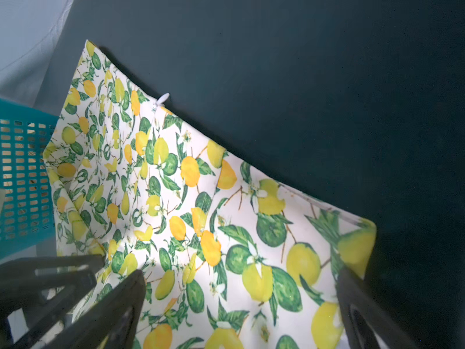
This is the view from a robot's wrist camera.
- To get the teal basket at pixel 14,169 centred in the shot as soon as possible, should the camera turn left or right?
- left
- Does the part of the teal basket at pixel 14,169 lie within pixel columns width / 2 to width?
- no
